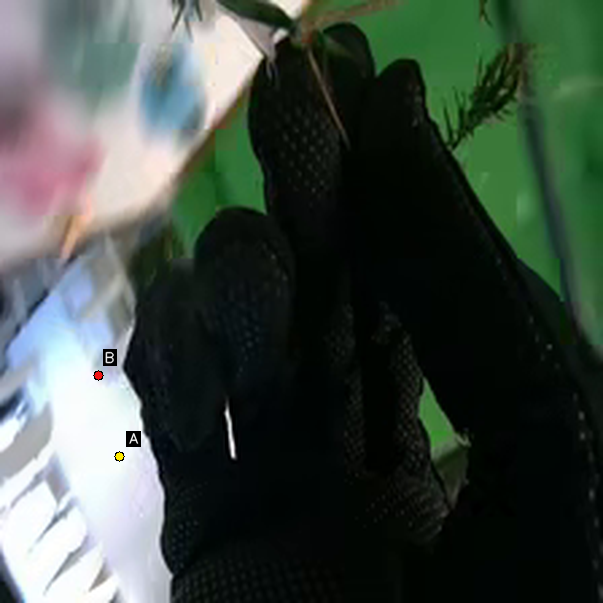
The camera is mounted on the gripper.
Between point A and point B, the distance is 0.5 metres.
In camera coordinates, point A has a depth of 3.0 metres.
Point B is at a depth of 2.9 metres.
